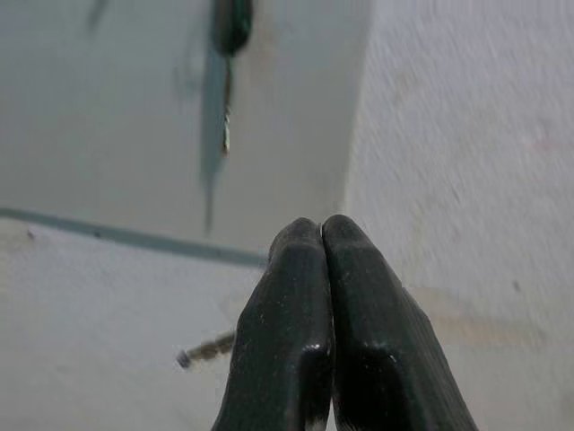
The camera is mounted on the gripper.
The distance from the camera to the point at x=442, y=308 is 0.20 m.
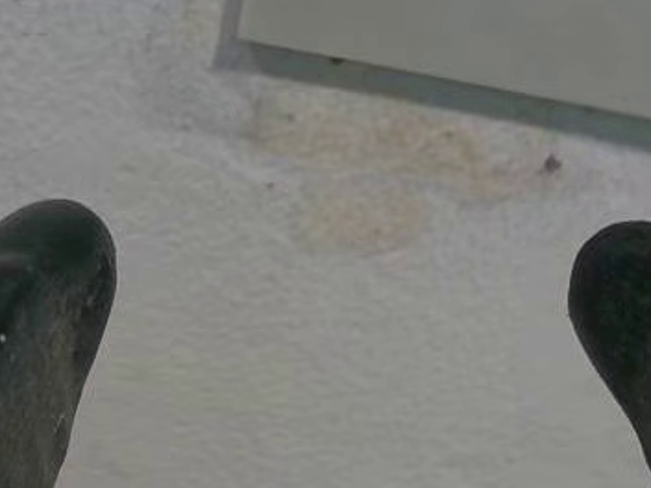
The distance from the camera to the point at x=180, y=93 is 0.18 m.
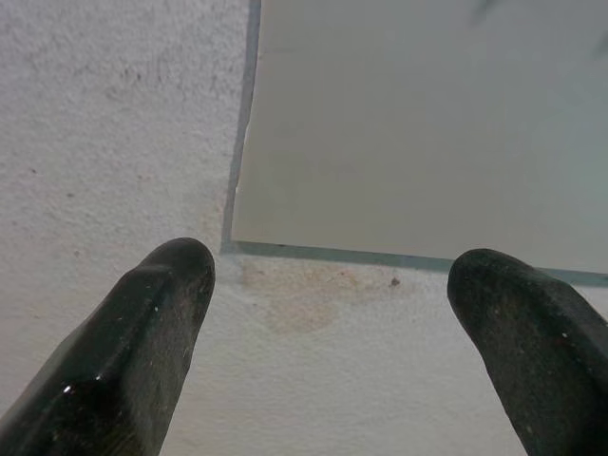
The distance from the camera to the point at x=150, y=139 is 0.15 m.
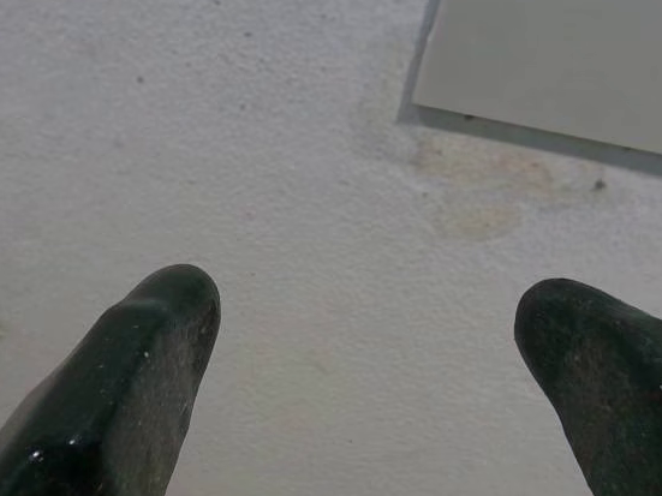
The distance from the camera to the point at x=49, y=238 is 0.22 m.
